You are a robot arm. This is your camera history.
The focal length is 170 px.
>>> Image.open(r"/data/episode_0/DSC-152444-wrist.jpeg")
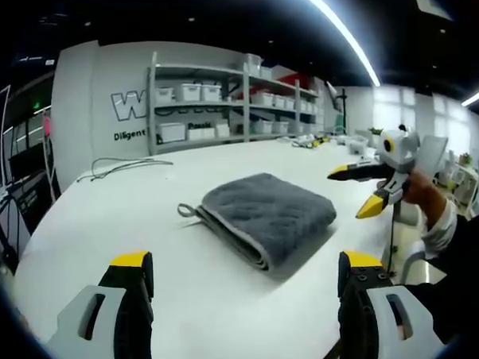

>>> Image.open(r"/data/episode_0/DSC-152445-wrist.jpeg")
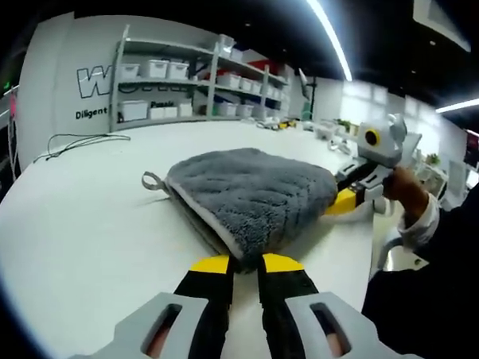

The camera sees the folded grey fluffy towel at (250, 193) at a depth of 14.8 centimetres.
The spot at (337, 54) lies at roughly 256.7 centimetres from the camera.
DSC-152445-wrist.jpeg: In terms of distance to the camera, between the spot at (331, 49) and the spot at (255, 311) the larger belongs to the spot at (331, 49).
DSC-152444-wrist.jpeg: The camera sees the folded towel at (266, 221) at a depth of 20.5 centimetres.
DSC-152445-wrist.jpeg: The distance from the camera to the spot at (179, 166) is 20.5 centimetres.
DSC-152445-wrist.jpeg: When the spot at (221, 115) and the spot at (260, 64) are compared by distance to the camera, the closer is the spot at (221, 115).
